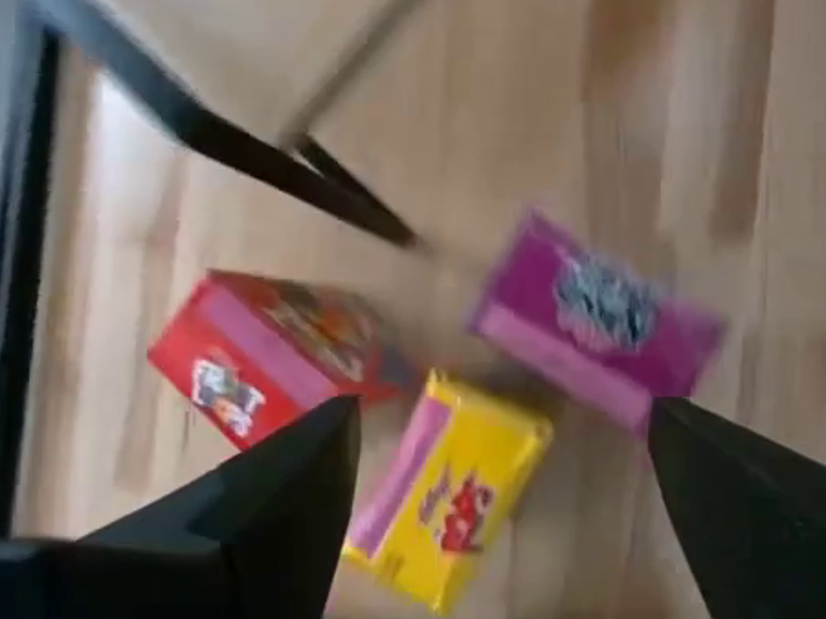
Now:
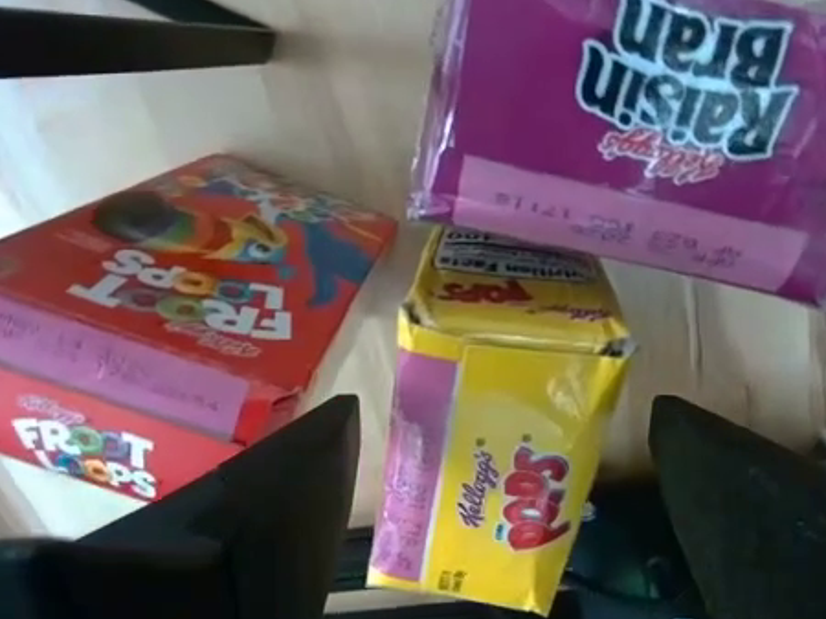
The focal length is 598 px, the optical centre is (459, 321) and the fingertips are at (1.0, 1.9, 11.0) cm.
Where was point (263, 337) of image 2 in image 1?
[346, 374]
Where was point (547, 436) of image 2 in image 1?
[487, 471]
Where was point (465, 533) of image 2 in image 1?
[416, 527]
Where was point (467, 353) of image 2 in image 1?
[459, 404]
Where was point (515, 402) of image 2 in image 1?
[476, 443]
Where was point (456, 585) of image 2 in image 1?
[395, 569]
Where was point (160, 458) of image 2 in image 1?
[263, 411]
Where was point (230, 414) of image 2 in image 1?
[315, 400]
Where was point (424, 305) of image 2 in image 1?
[445, 371]
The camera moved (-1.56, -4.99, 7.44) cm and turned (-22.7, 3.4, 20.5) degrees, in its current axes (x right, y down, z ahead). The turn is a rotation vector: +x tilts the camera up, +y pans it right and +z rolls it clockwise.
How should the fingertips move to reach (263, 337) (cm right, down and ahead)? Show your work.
Same point in image 1: (346, 374)
Lens distortion: small
With the camera's turn undone = (346, 374) rotated by (22.7, -3.4, -20.5) degrees = (288, 181)
Shift in y = 181 - 337 = -156 px
Pixels from centre = 181 - 321 = -140 px
Depth = (focal length * move down - pixels from centre * move ahead) / shift = (598 * (-4.99) - (-140) * 7.44) / (-156) = (-2984.02 - (-1041.6)) / (-156) = -1942.42 / (-156) = 12.5 cm
Right of the camera = (x - centre x) * depth / focal length = (263 - 459) * 12.5 / 598 = -4.1 cm
Down from the camera = (y - centre y) * depth / focal length = (337 - 321) * 12.5 / 598 = 0.3 cm
Offset = (right, down, depth) - fingertips = (-4.1, 0.3, 12.5) - (1.0, 1.9, 11.0) = (-5.1, -1.6, 1.5) cm
If I closed now, would that point be between the fingertips? no
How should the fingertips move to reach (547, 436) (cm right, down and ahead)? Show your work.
Same point in image 1: (487, 471)
Lens distortion: small
With the camera's turn undone = (487, 471) rotated by (22.7, -3.4, -20.5) degrees = (459, 223)
Shift in y = 223 - 436 = -213 px
Pixels from centre = 223 - 321 = -98 px
Depth = (focal length * move down - pixels from centre * move ahead) / shift = (598 * (-4.99) - (-98) * 7.44) / (-213) = (-2984.02 - (-729.12)) / (-213) = -2254.9 / (-213) = 10.6 cm
Right of the camera = (x - centre x) * depth / focal length = (547 - 459) * 10.6 / 598 = 1.6 cm
Down from the camera = (y - centre y) * depth / focal length = (436 - 321) * 10.6 / 598 = 2.0 cm
Offset = (right, down, depth) - fingertips = (1.6, 2.0, 10.6) - (1.0, 1.9, 11.0) = (0.6, 0.1, -0.4) cm
If I closed now, would that point be between the fingertips? yes
